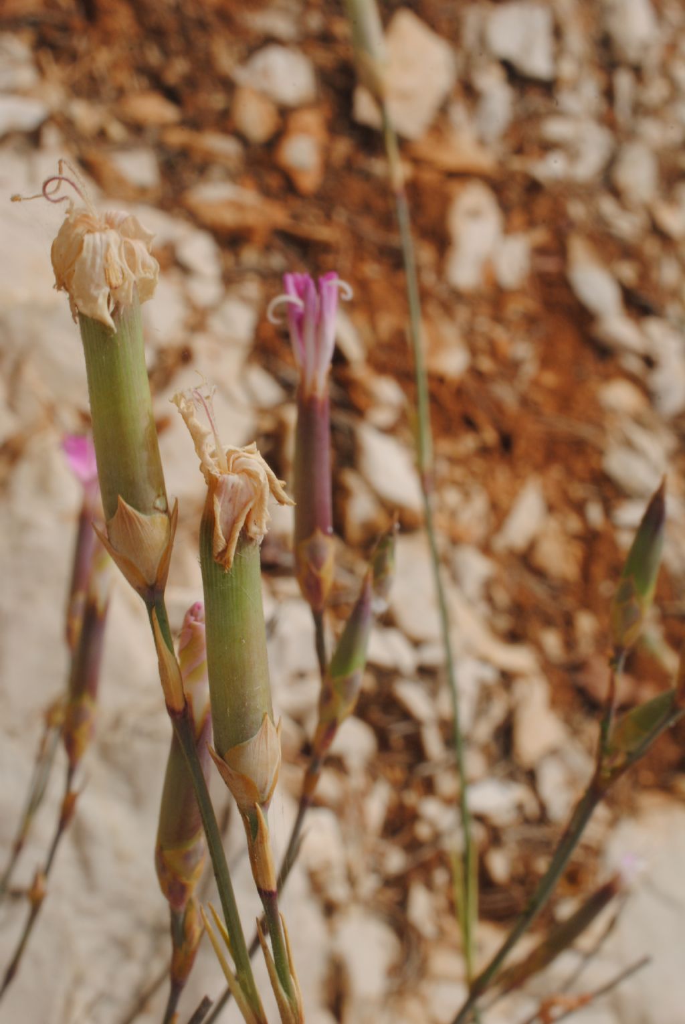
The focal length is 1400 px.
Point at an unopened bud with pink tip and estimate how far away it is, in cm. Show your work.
Position in the image: (312, 426)
Opposite edges: (308, 276), (314, 610)
Apparent size = sqrt((314 - 308)^2 + (610 - 276)^2) = 334 px
Actual size: about 4.3 cm
Depth = focal length * actual size / apparent size = 1400 * 4.3 / 334 = 18.0 cm
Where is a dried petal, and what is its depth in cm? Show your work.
Position in the image: (231, 484)
Opposite edges: (186, 392), (258, 542)
Apparent size = sqrt((258 - 186)^2 + (542 - 392)^2) = 166 px
Actual size: about 1.7 cm
Depth = focal length * actual size / apparent size = 1400 * 1.7 / 166 = 14.3 cm
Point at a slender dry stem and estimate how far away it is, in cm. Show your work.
Position in the image: (431, 527)
Opposite edges: (382, 108), (468, 975)
Apparent size = sqrt((468 - 382)^2 + (975 - 108)^2) = 871 px
Actual size: about 15.1 cm
Depth = focal length * actual size / apparent size = 1400 * 15.1 / 871 = 24.3 cm
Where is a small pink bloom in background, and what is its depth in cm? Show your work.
Position in the image: (312, 322)
Opposite edges: (307, 274), (314, 393)
Apparent size = sqrt((314 - 307)^2 + (393 - 274)^2) = 119 px
Actual size: about 1.5 cm
Depth = focal length * actual size / apparent size = 1400 * 1.5 / 119 = 17.6 cm
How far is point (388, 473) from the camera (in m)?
0.333
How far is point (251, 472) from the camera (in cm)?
14.1
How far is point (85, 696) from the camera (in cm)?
20.0
